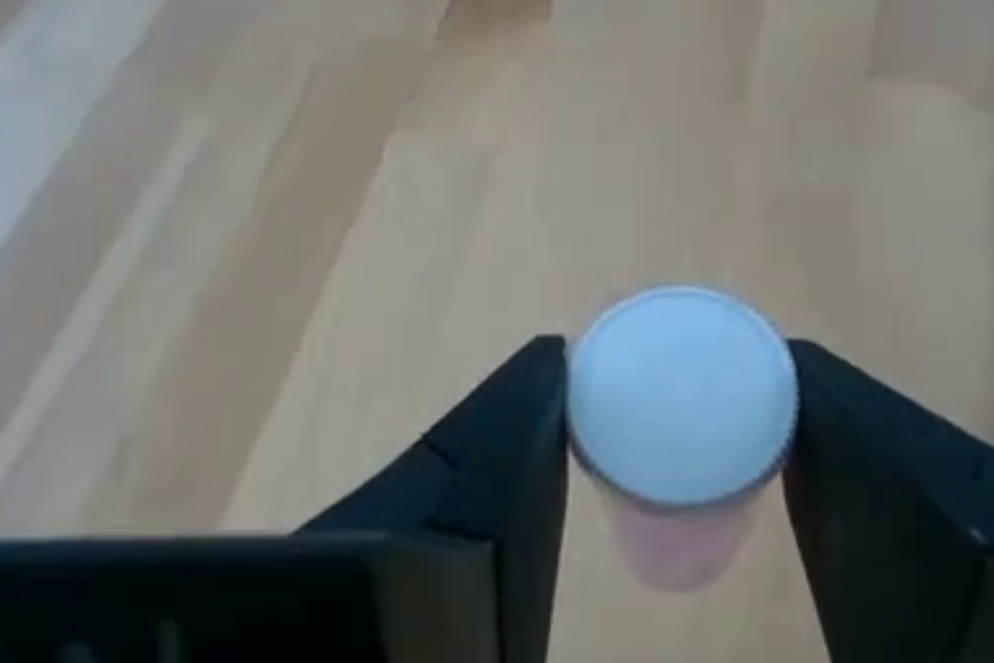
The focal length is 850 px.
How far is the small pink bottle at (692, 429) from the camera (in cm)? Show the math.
True span: about 2.5 cm
Edge pixels: (592, 477), (795, 381)
Apparent span = sqrt((795 - 592)^2 + (477 - 381)^2) = 225 px
Distance from the camera = focal length * true span / apparent span = 850 * 2.5 / 225 = 9.4 cm
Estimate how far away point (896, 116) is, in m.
0.337
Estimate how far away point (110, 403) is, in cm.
29.8
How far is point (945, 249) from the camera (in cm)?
30.4
